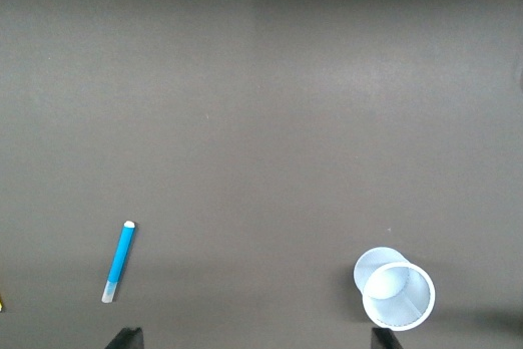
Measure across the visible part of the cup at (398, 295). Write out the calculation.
Real span ≈ 12.2 cm
Edge pixels: (381, 246), (410, 328)
Span in the image = √((410 - 381)² + (328 - 246)²) = 87 px
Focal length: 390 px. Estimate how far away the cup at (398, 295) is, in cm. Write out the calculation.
Distance from the camera = focal length · real span / span in the image = 390 · 12.2 / 87 = 54.7 cm
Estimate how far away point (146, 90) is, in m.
0.547
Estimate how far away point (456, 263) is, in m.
0.570
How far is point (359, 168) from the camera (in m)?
0.553
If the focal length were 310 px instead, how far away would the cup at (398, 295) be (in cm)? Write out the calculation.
Distance from the camera = focal length · real span / span in the image = 310 · 12.2 / 87 = 43.5 cm
